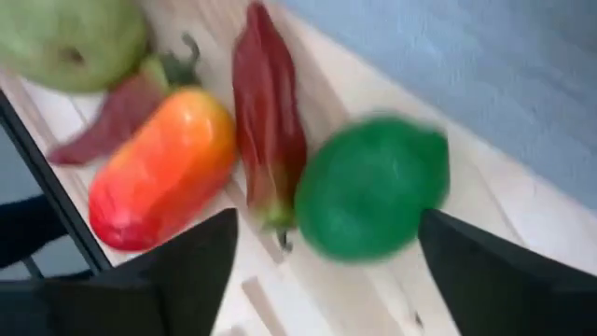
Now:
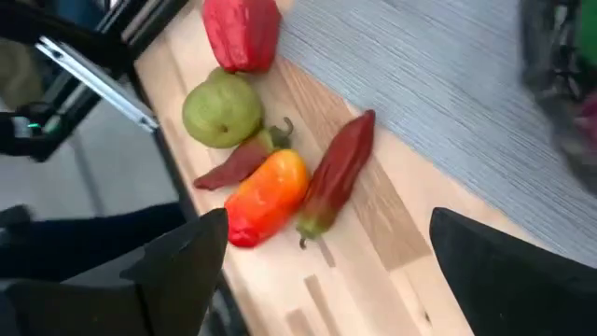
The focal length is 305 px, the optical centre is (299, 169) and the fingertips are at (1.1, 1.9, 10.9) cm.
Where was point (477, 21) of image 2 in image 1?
out of view
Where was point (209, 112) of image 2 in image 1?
[32, 20]
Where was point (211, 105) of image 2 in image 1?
[34, 8]
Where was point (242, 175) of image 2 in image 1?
[125, 138]
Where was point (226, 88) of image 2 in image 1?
out of view
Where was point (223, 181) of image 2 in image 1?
[95, 149]
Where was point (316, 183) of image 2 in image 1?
[247, 140]
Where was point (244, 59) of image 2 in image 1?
out of view
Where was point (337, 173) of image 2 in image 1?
[265, 111]
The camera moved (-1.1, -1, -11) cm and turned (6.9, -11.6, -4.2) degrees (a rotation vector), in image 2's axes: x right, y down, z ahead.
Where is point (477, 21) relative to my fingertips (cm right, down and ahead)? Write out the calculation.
Same point in image 1: out of view, so can't triangulate
Depth ≈ 24.7 cm
Right of the camera ≈ 14.6 cm
Down from the camera ≈ -12.1 cm
Offset = (right, down, depth) - fingertips = (14.6, -12.1, 24.7) - (1.1, 1.9, 10.9) = (13.5, -14.0, 13.8) cm
Between the fingers? no
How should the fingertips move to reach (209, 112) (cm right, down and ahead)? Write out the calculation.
Same point in image 1: (32, 20)
Lens distortion: small
With the camera's turn undone = (32, 20) rotated by (-6.9, 11.6, 4.2) degrees = (143, 65)
Parallax in x = 143 - 209 = -66 px
Pixels from centre = 143 - 299 = -156 px
Depth = (focal length × move right - pixels from centre × move ahead) / parallax = (305 × (-1.1) - (-156) × (-11)) / (-66) = (-335.5 - 1716) / (-66) = -2051.5 / (-66) = 31.1 cm
Right of the camera = (x - centre x) × depth / focal length = (209 - 299) × 31.1 / 305 = -9.2 cm
Down from the camera = (y - centre y) × depth / focal length = (112 - 169) × 31.1 / 305 = -5.8 cm
Offset = (right, down, depth) - fingertips = (-9.2, -5.8, 31.1) - (1.1, 1.9, 10.9) = (-10.3, -7.7, 20.2) cm
Between the fingers? no
